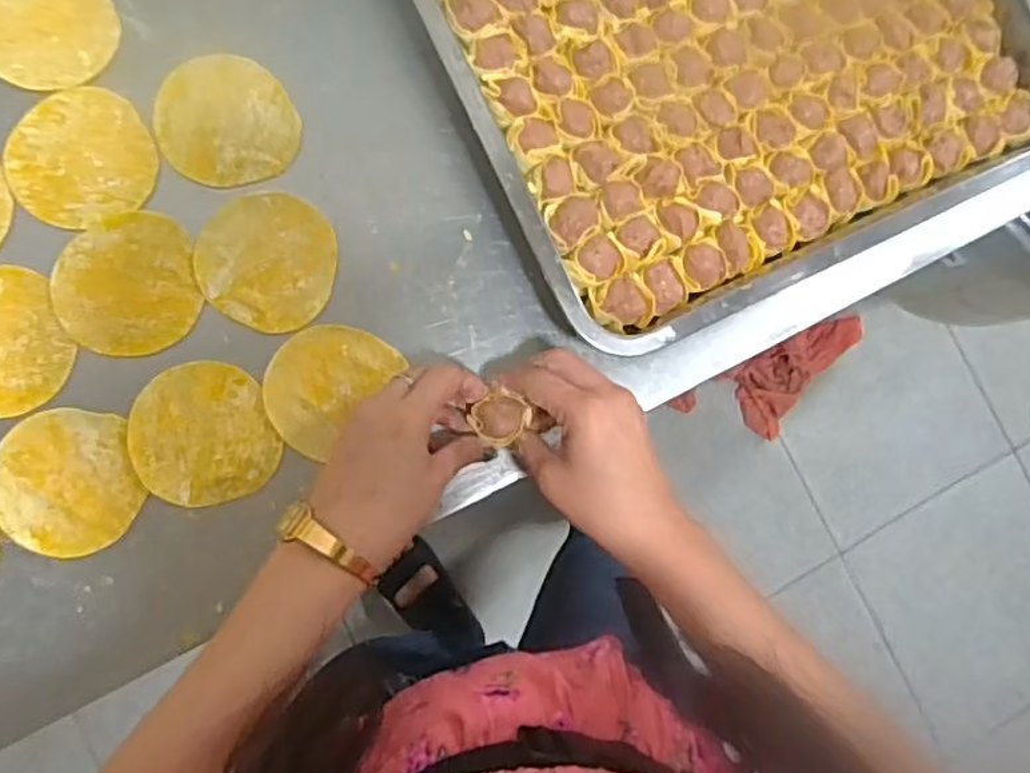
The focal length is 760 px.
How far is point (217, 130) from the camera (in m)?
0.47
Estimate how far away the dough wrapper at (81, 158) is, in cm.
45.3
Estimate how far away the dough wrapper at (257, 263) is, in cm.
46.2
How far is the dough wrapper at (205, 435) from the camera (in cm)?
44.5
